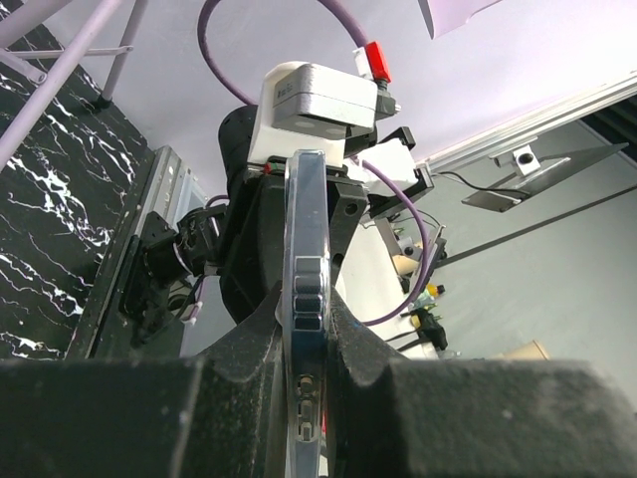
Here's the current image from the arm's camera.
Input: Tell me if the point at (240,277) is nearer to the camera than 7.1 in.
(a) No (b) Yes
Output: (a) No
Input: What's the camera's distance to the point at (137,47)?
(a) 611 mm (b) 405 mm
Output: (a) 611 mm
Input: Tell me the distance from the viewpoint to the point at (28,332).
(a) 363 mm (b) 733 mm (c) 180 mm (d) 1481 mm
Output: (a) 363 mm
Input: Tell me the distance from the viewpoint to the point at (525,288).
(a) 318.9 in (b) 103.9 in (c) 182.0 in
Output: (b) 103.9 in
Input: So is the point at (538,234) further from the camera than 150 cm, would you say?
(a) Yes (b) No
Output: (a) Yes
